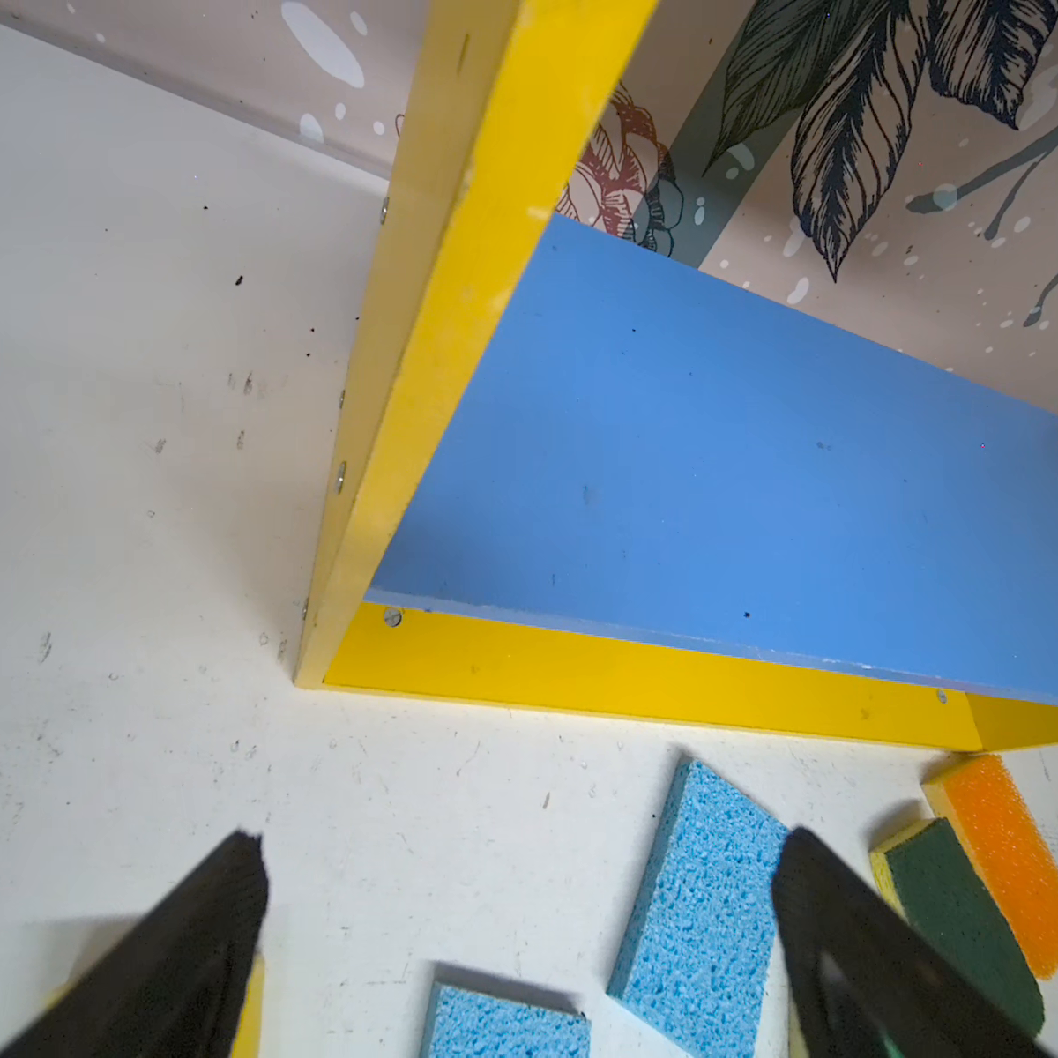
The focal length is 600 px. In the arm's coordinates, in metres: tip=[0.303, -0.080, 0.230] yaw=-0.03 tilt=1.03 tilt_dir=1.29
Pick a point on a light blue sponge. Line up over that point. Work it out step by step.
Light blue sponge: at (475, 1026)
Going straight down, the gripper lands at: (325, 872)
Offset right in the picture: about 0.070 m
Offset up in the picture: about -0.055 m
Picture right, in the arm's axes = (cos(yaw), sin(yaw)) = (cos(-0.03), sin(-0.03)) = (1.000, -0.030)
Picture up, in the arm's axes = (-sin(yaw), cos(yaw)) = (0.030, 1.000)
Move = offset right * picture right + offset up * picture up = 0.070 * (1.000, -0.030) + (-0.055) * (0.030, 1.000) = (0.068, -0.057) m
New position = tip + move = (0.303, -0.080) + (0.068, -0.057) = (0.371, -0.137) m
Distance to move = sqrt(0.068^2 + (-0.057)^2) = 0.089 m
Lined up already (within 0.02 m)? 0.089 >= 0.02, so no
